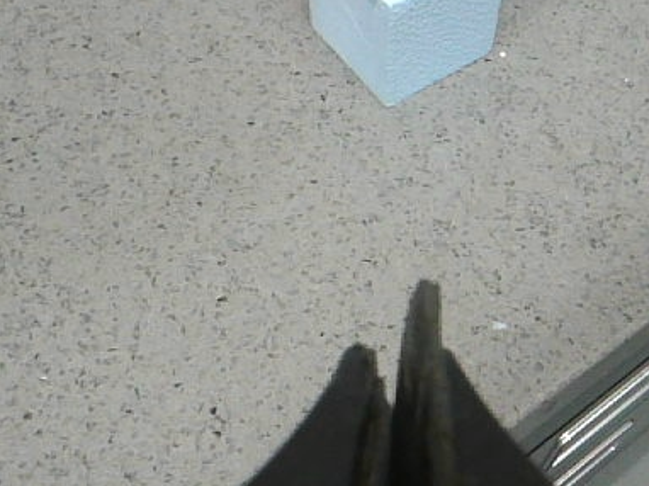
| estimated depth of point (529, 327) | 30 centimeters |
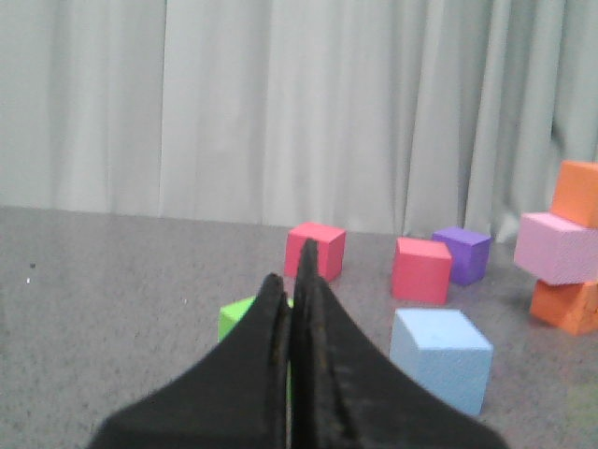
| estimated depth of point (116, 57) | 75 centimeters |
